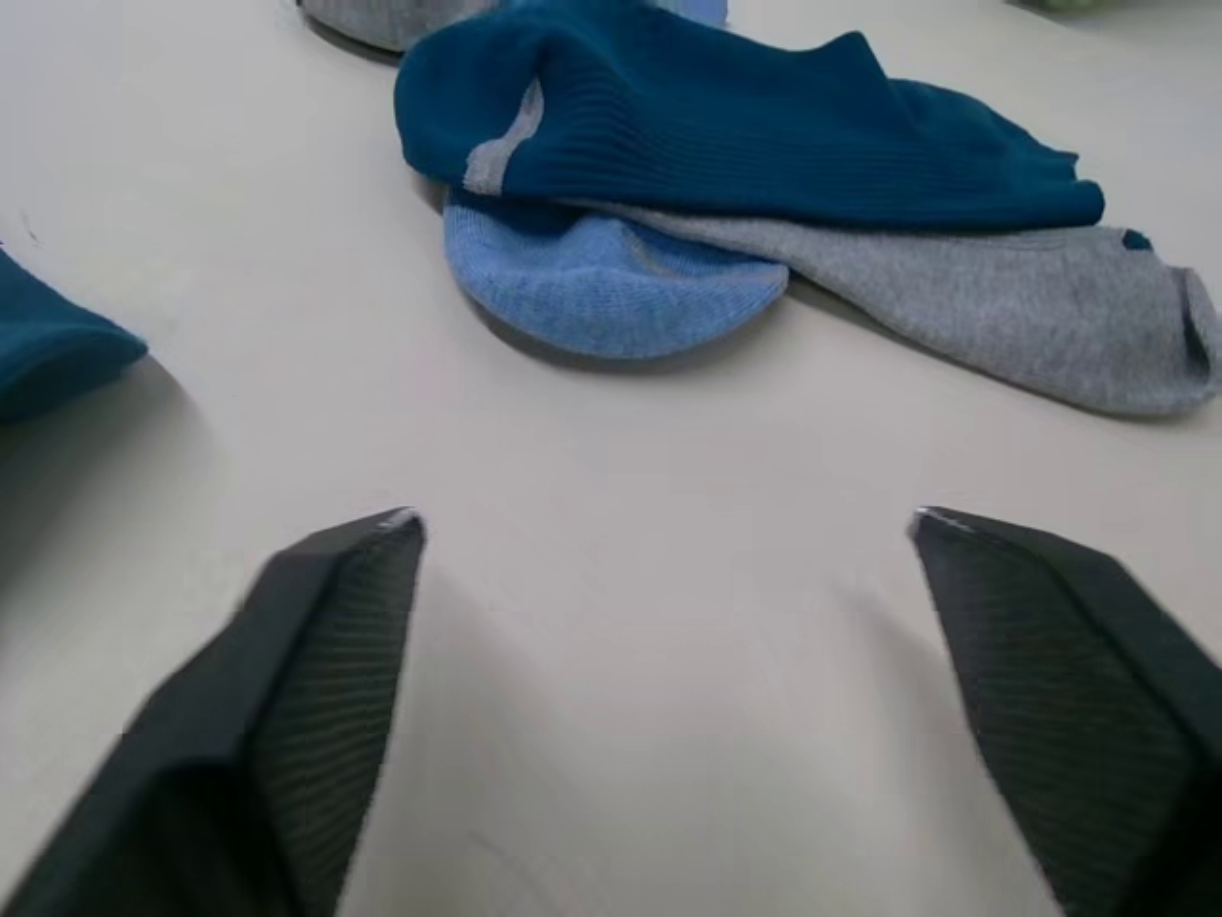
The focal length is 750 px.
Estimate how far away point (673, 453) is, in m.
0.14
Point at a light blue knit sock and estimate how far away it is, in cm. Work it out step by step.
Pixel: (592, 285)
Opposite edges: (447, 254), (752, 318)
Span in the image = sqrt((752 - 447)^2 + (318 - 254)^2) = 312 px
Actual span ≈ 6.6 cm
Depth = focal length * actual span / span in the image = 750 * 6.6 / 312 = 15.9 cm
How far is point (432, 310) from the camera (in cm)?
15.6
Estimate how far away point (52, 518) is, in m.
0.12
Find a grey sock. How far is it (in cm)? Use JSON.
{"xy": [1075, 316], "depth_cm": 17.9}
